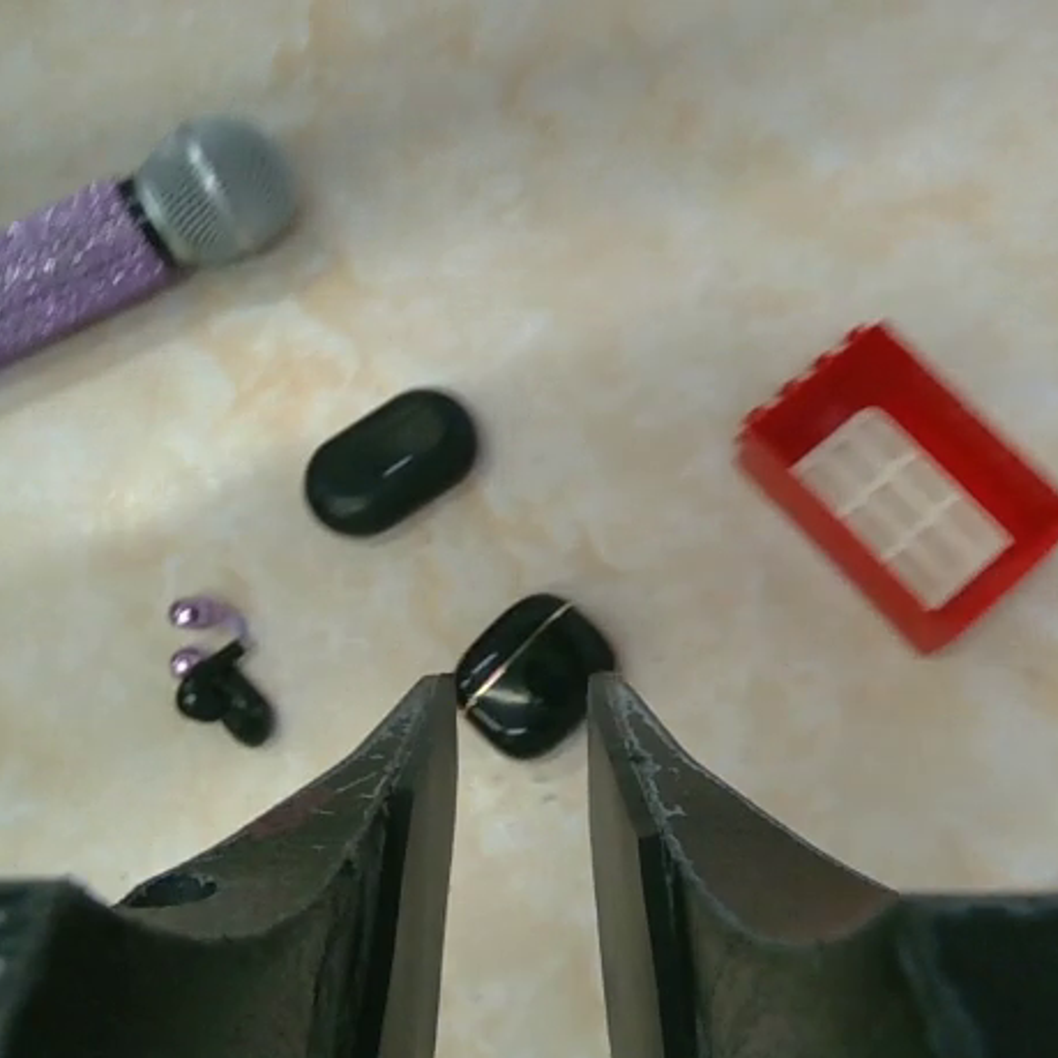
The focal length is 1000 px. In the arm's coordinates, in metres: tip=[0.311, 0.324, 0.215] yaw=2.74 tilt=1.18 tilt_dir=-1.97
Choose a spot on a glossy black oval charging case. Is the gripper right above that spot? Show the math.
Glossy black oval charging case: at (395, 459)
Where the gripper would land: (535, 800)
Gap right in the picture ≈ -0.049 m
Gap up in the picture ≈ 0.114 m
Picture right, in the arm's axes = (cos(yaw), sin(yaw)) = (cos(2.74), sin(2.74)) = (-0.920, 0.391)
Picture up, in the arm's axes = (-sin(yaw), cos(yaw)) = (-0.391, -0.920)
Move = gap right × picture right + gap up × picture up = -0.049 × (-0.920, 0.391) + 0.114 × (-0.391, -0.920) = (0.001, -0.124) m
Goal = tip + move = (0.311, 0.324) + (0.001, -0.124) = (0.312, 0.200) m
Length of the move = √(0.001² + (-0.124)²) = 0.124 m
Lined up (within 0.02 m)? 0.124 ≥ 0.02, so no
